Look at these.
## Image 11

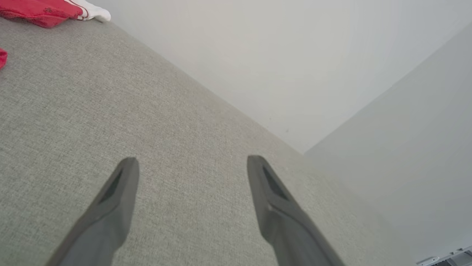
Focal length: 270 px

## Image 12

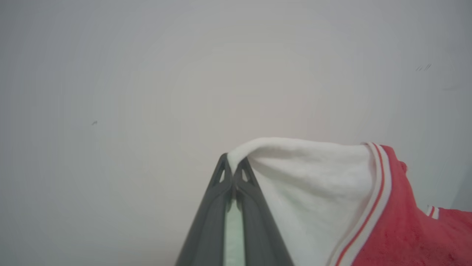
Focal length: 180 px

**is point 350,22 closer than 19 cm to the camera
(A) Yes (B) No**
B

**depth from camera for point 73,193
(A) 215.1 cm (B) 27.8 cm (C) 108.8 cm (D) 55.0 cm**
B

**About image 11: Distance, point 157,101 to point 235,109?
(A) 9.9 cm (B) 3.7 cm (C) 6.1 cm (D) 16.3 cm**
D

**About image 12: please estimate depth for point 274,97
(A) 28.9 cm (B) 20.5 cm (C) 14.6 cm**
A

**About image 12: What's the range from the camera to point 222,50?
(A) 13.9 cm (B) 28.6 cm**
B

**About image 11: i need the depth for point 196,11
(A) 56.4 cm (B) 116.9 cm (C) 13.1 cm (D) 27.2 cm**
A

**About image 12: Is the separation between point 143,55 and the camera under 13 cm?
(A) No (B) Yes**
A

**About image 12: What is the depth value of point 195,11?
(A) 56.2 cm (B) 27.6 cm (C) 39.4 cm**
B

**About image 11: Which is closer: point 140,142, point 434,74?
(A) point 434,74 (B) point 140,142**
B

